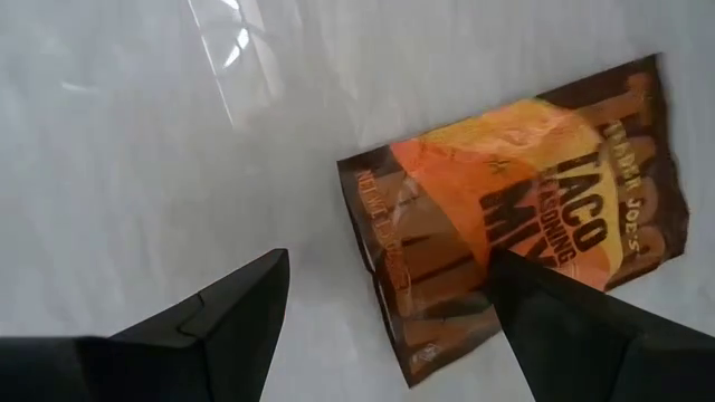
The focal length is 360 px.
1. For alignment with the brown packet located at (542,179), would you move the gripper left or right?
right
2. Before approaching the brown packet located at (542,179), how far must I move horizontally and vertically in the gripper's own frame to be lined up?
right: 47mm, up: 24mm
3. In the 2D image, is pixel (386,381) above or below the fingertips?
below
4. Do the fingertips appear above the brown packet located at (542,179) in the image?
no
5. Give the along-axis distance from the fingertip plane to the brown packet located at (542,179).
around 13mm
